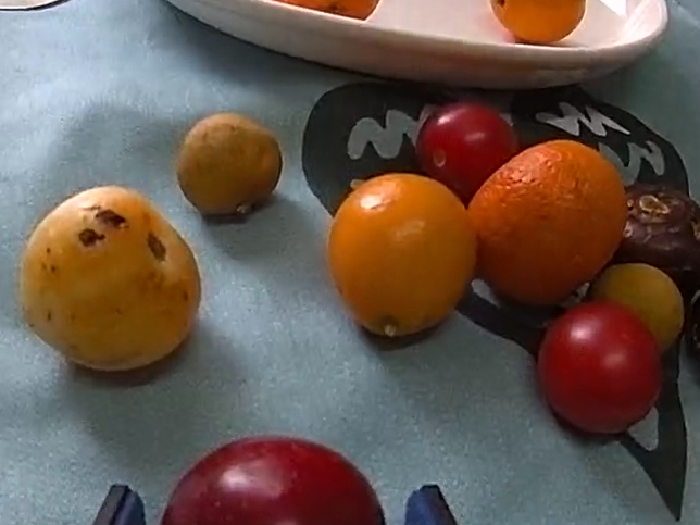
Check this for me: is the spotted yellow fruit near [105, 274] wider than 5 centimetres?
no
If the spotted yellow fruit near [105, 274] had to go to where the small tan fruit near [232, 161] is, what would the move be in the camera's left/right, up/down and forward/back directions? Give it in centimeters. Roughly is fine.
right: 2 centimetres; up: 3 centimetres; forward: 4 centimetres
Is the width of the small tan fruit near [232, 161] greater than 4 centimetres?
no
